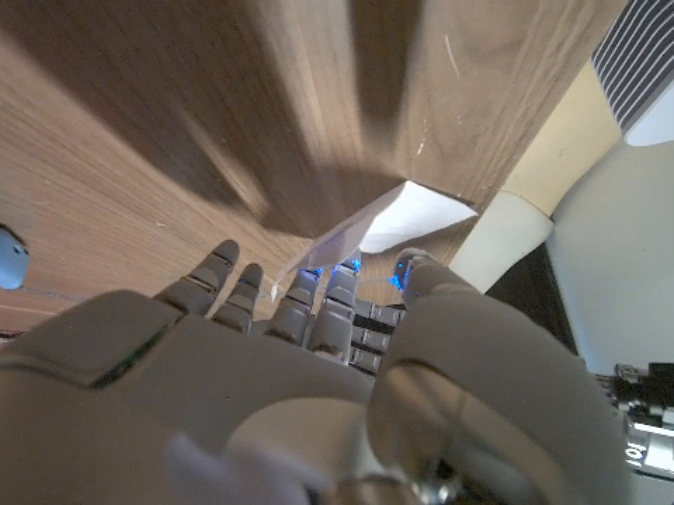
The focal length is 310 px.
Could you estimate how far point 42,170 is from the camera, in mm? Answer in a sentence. Point 42,170 appears at a camera distance of 144 mm.
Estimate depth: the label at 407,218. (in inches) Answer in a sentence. In camera coordinates, the label at 407,218 has a depth of 9.9 in.
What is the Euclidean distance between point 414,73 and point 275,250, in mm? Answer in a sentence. The distance of point 414,73 from point 275,250 is about 188 mm.
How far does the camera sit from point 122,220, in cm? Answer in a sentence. In camera coordinates, point 122,220 has a depth of 19.9 cm.
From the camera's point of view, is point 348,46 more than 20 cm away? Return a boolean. False
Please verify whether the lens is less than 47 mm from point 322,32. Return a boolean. False
